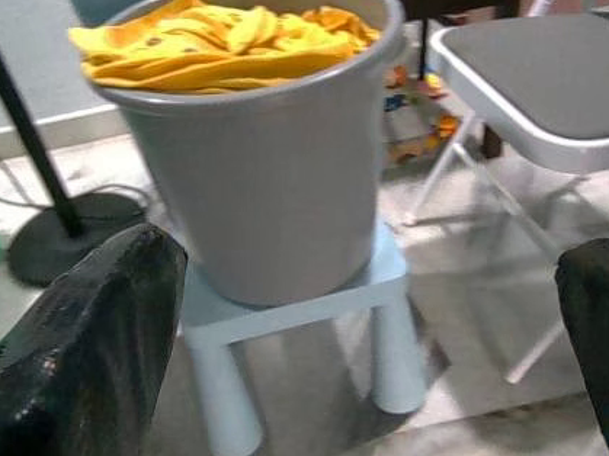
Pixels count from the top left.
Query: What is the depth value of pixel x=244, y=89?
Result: About 54.8 centimetres from the camera.
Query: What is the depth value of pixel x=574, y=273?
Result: About 9.6 centimetres from the camera.
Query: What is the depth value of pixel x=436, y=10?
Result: About 112.2 centimetres from the camera.
